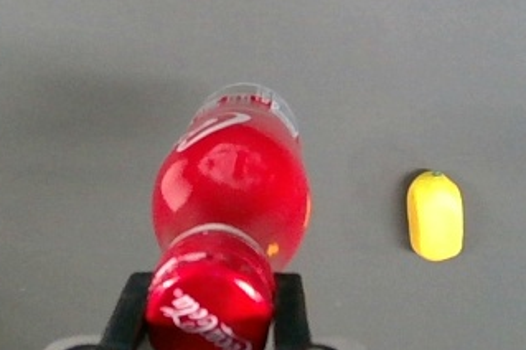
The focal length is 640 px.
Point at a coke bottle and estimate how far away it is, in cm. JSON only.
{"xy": [230, 198], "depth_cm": 17.1}
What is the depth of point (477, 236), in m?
0.602
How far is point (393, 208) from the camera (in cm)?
59.5
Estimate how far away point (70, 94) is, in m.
0.570
